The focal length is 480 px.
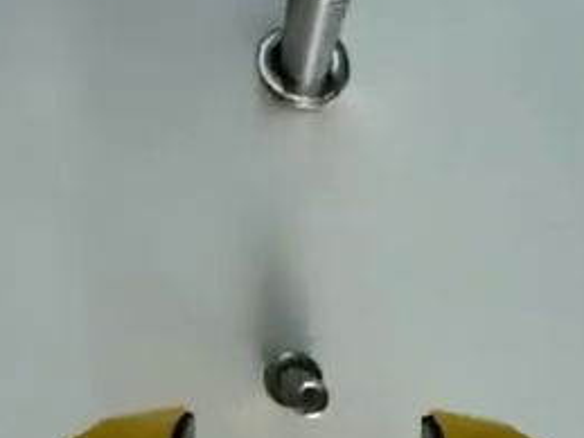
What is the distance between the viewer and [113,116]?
187 mm

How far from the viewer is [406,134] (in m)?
0.197

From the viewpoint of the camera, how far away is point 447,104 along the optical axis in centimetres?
20.2

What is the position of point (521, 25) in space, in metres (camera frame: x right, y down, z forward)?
(0.123, -0.102, 0.219)

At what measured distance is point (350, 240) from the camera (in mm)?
184

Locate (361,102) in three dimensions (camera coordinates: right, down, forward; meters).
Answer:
(0.030, -0.049, 0.198)

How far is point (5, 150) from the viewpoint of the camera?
18.0 centimetres

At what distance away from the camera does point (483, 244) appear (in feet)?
0.617

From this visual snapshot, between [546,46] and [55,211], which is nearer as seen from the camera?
[55,211]

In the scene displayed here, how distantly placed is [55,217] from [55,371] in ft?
0.199

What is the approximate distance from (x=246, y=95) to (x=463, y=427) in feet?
0.499

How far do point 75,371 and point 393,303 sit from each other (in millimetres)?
125

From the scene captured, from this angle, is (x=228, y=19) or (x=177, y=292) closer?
(x=177, y=292)

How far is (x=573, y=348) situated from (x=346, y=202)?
122 mm

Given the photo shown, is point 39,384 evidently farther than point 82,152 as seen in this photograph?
No

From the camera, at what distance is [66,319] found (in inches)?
6.55

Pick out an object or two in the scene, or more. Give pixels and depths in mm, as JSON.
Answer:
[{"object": "small bolt", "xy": [296, 380], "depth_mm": 158}, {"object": "large bolt", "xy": [312, 30], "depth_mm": 147}]

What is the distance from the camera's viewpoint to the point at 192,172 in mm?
185
